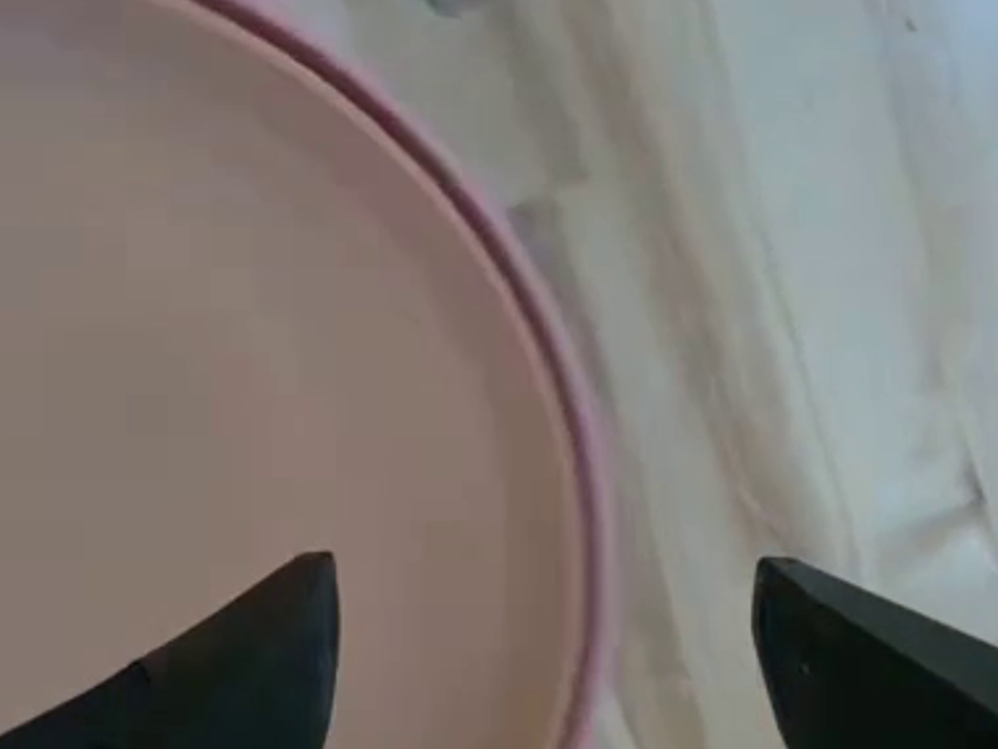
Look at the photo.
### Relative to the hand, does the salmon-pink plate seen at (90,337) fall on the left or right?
left

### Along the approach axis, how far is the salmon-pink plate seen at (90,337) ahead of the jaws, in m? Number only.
0.067

